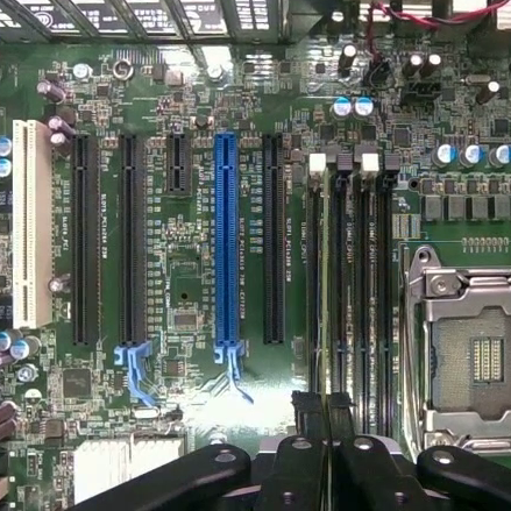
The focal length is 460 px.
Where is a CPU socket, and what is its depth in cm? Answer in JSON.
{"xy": [491, 388], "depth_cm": 20.4}
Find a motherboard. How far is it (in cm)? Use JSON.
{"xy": [318, 214], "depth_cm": 20.3}
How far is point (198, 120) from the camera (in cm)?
20.2
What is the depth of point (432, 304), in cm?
20.0
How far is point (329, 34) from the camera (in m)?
0.205
